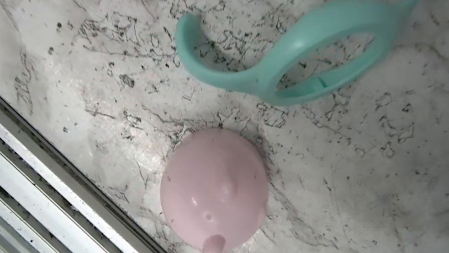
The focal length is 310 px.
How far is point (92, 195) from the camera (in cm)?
22.5
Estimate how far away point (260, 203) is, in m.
0.17
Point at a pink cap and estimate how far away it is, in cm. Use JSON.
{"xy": [214, 193], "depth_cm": 15.9}
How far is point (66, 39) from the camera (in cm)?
20.5
